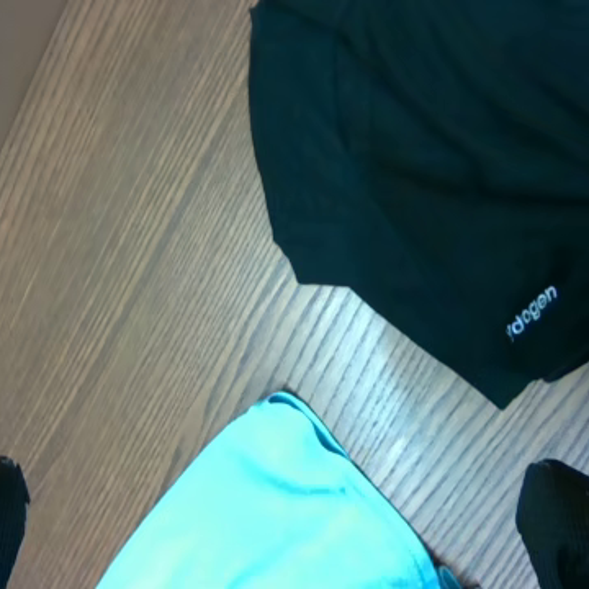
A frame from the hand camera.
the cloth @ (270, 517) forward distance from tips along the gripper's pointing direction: 18.2 centimeters
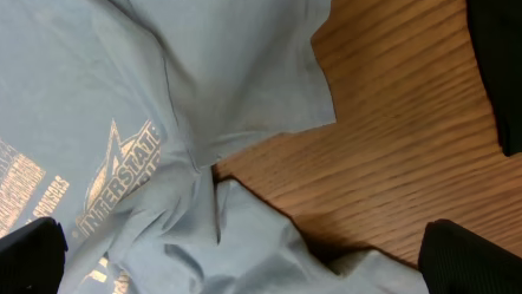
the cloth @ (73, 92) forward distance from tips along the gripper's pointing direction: 17.5 centimeters
